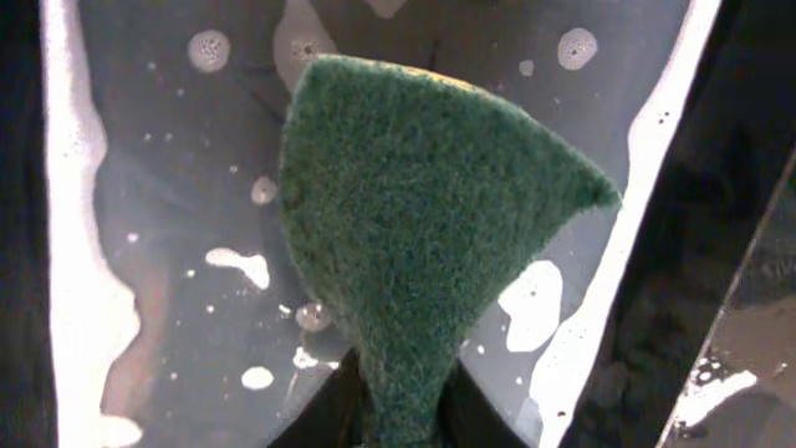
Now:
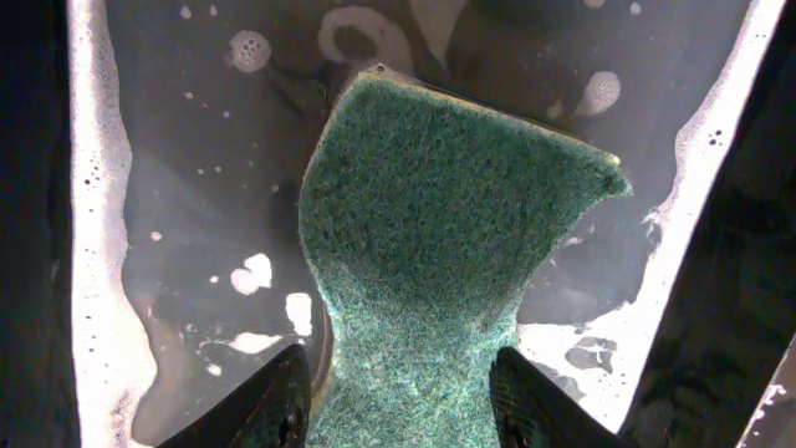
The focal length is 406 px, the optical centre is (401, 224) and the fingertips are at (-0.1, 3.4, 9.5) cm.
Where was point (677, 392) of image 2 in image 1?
[629, 356]
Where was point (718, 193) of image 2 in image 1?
[666, 171]
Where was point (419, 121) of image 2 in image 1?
[386, 103]
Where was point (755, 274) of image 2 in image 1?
[695, 241]
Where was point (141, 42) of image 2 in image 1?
[110, 36]
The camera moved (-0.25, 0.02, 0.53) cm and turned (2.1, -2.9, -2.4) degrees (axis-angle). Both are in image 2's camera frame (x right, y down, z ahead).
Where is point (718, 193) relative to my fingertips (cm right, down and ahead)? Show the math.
Same point in image 1: (666, 171)
Lens distortion: small
Without the rotation = (666, 171) rotated by (-2.1, 2.9, 2.4) degrees = (697, 196)
Parallax in x = 697 - 718 = -21 px
Pixels from centre = 697 - 401 = 296 px
Depth = (focal length · move right - pixels from centre · move ahead) / parallax = (406 · (-0.25) - 296 · 0.53) / (-21) = (-101.5 - 156.88) / (-21) = -258.38 / (-21) = 12.3 cm
Right of the camera ≈ 9.8 cm
Down from the camera ≈ -1.0 cm
From the fingertips = (right, down, depth) - fingertips = (9.8, -1.0, 12.3) - (-0.1, 3.4, 9.5) = (9.9, -4.4, 2.8) cm
Is that point where the fingertips would close? no
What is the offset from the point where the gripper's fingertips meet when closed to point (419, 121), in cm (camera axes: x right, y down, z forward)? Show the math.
Same point in image 1: (386, 103)
Lens distortion: small, but there's too little parallax to triangulate reliably
Estimated depth ≈ 8.9 cm
Right of the camera = (x - centre x) · depth / focal length = (419 - 401) · 8.9 / 406 = 0.4 cm
Down from the camera = (y - centre y) · depth / focal length = (121 - 224) · 8.9 / 406 = -2.3 cm
From the fingertips = (right, down, depth) - fingertips = (0.4, -2.3, 8.9) - (-0.1, 3.4, 9.5) = (0.5, -5.7, -0.6) cm
Is that point where the fingertips would close? no
